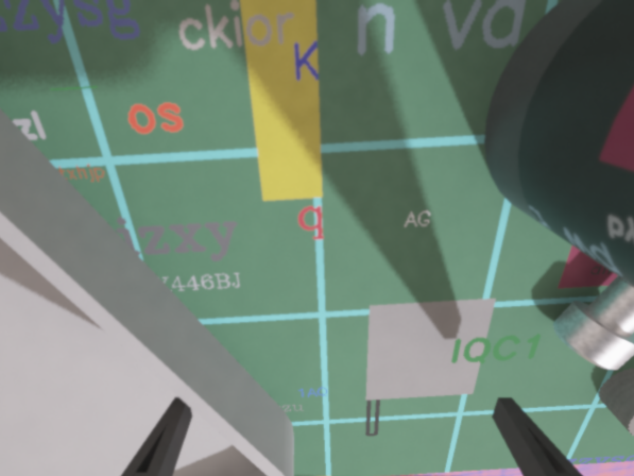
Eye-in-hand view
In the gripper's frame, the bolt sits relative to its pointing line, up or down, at 1.0in up.
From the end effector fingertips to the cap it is 3.8in.
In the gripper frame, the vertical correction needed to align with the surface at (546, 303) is 0.9in up.
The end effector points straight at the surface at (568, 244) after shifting 2.5in to the right and 1.7in up.
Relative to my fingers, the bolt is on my right.
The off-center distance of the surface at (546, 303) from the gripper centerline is 2.5in to the right.
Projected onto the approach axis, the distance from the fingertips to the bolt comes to 0.2in.
